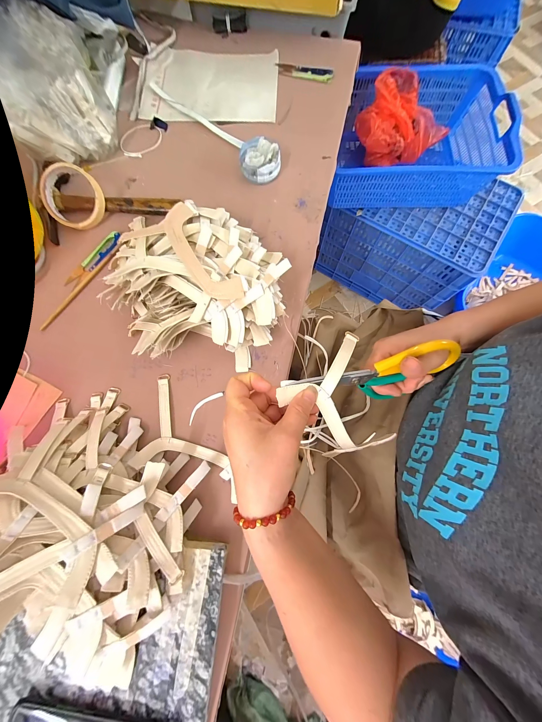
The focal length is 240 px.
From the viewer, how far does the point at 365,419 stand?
351 mm

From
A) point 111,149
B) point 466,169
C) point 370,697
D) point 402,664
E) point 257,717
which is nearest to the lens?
point 370,697

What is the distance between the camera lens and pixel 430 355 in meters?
0.239

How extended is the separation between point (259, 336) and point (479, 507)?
27.0 cm

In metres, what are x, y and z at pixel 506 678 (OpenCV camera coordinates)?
(0.144, 0.195, 0.148)

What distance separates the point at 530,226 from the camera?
39.97 inches

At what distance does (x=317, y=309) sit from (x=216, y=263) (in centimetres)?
86.4

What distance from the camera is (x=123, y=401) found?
34.9 cm

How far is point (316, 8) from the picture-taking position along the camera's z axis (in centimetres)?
45.1

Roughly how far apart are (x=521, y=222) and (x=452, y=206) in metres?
0.509

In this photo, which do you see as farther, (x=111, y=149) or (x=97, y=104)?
(x=111, y=149)

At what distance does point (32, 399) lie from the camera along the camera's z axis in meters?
0.346

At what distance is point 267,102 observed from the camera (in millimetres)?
475

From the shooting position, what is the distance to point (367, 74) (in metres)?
0.732

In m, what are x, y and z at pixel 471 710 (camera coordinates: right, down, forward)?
(0.125, 0.218, 0.150)

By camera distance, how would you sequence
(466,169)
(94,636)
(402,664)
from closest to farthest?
(402,664) → (94,636) → (466,169)

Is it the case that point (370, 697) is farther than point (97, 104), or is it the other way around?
point (97, 104)

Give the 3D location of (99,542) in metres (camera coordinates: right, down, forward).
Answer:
(-0.164, 0.174, 0.230)

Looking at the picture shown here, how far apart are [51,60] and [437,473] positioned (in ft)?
2.418

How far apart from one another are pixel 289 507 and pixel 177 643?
0.224 m

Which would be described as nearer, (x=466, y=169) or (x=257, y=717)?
(x=466, y=169)

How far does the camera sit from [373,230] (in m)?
0.828

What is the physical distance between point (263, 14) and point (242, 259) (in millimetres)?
565
